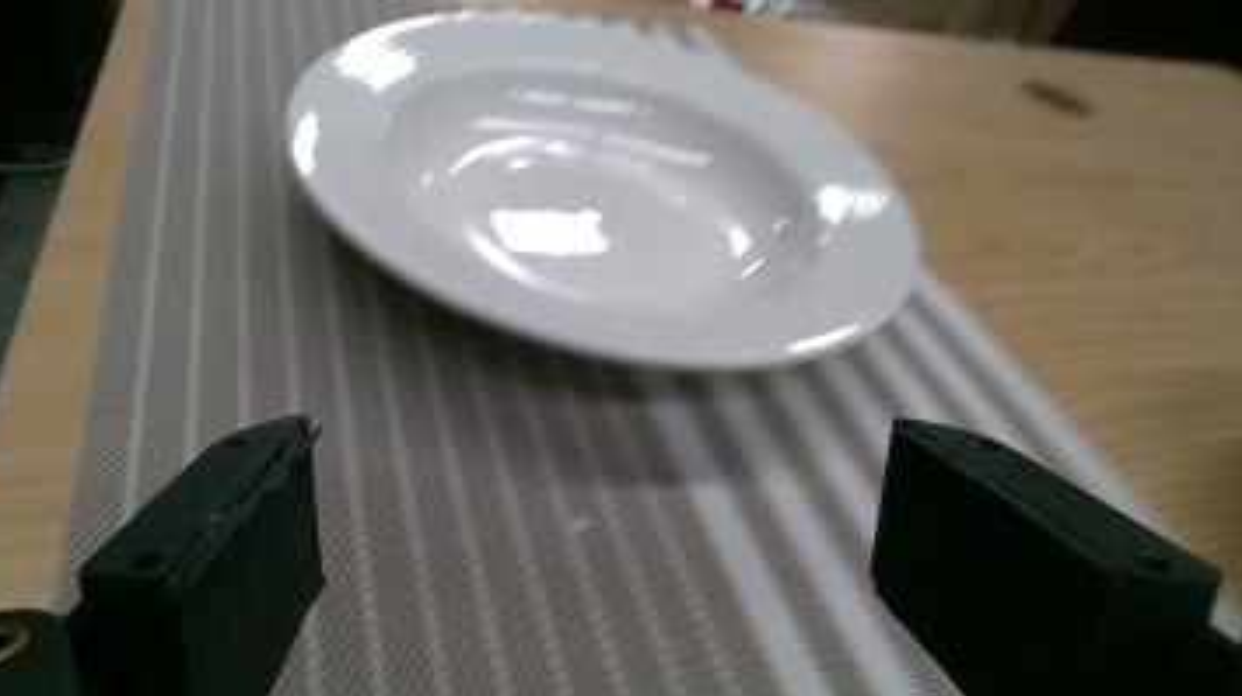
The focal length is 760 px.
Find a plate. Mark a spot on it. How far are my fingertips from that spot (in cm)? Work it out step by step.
Where the fingertips would meet: at (596, 470), depth ≈ 11.4 cm
Plate: at (589, 183), depth ≈ 30.0 cm
Forward = object depth - fingertip depth = 30.0 - 11.4 = 18.6 cm
Right of the fingertips ≈ 1.3 cm
Down from the fingertips ≈ -10.1 cm
Straight-line distance = sqrt(forward^2 + right^2 + down^2) = sqrt(18.6^2 + 1.3^2 + (-10.1)^2) = 21.2 cm
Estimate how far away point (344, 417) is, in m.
0.201
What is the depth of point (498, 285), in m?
0.199
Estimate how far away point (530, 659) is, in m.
0.166
